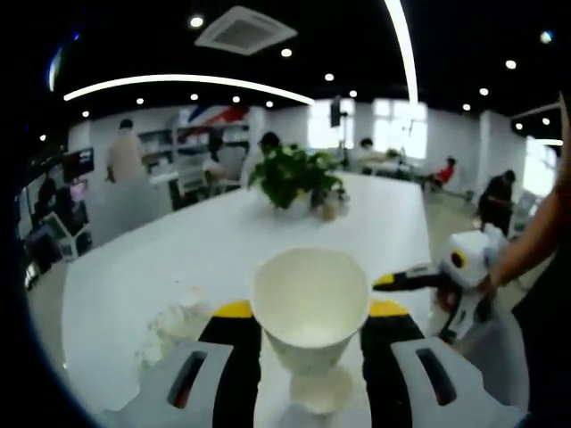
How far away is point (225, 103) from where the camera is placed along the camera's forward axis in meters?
4.766

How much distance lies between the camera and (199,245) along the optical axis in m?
0.599

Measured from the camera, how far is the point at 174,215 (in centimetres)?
86.5

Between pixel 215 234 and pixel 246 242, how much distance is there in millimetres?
154

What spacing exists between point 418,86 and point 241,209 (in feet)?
16.648

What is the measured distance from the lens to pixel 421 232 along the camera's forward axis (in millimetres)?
694

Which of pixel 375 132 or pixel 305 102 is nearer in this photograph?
pixel 375 132

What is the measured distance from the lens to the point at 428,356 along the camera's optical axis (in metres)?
0.048

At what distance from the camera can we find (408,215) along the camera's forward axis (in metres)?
0.868

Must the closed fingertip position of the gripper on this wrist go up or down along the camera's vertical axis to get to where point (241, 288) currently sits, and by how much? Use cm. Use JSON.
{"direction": "down", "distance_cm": 11.8}

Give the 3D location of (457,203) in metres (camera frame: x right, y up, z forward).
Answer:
(3.753, 0.387, 3.585)

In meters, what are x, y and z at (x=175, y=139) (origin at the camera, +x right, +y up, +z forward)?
(-3.403, 2.089, 3.784)

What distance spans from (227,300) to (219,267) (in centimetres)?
14.3

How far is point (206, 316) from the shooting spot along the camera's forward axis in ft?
0.933

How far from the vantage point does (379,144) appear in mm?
4913

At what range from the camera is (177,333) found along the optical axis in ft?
0.781

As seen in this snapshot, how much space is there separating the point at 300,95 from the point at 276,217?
5.481m

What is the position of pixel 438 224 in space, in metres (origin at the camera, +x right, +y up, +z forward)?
(2.195, -0.080, 2.581)

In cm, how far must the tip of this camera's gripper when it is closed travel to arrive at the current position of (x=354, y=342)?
26.0

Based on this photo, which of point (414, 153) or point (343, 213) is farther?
point (414, 153)

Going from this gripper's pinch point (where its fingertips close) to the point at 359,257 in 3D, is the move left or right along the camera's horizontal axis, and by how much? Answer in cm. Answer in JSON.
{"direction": "right", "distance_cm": 16.8}

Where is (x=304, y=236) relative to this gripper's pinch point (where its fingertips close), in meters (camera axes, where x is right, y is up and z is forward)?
(0.000, -0.011, 0.550)

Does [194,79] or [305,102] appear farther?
[305,102]

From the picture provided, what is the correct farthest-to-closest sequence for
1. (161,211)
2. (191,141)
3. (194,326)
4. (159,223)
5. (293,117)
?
(293,117)
(191,141)
(161,211)
(159,223)
(194,326)

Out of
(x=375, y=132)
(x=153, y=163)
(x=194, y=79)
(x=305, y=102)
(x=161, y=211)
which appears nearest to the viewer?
(x=161, y=211)

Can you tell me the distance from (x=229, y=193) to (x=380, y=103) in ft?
17.470

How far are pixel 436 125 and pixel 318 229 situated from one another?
545.0cm
